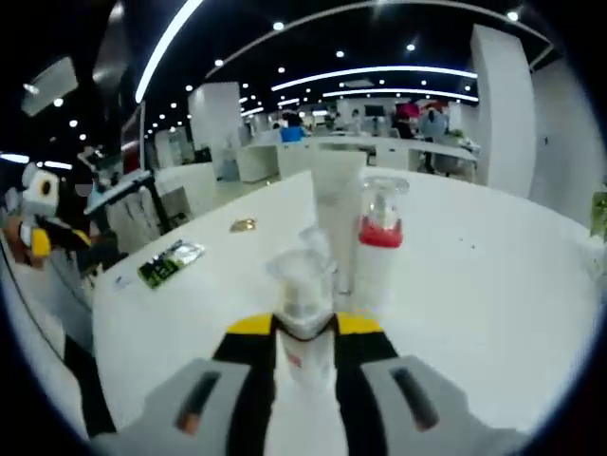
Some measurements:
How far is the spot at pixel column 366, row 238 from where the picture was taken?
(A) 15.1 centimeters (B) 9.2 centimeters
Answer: A
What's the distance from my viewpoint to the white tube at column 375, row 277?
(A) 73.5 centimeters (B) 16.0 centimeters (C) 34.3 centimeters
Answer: B
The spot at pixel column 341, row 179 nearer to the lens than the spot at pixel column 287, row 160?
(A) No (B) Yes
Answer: B
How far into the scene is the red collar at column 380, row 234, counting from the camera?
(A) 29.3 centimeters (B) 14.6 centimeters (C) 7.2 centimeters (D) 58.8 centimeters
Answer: B
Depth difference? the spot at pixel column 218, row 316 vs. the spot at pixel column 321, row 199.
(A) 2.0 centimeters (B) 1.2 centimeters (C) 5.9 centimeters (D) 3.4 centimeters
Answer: C
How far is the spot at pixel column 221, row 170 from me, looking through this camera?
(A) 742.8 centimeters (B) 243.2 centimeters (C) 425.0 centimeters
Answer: C
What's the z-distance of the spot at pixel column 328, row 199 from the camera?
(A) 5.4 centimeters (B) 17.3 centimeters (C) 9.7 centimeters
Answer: B
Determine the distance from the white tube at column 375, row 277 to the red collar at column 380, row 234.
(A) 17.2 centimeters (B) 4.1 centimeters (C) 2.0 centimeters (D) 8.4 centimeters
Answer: B
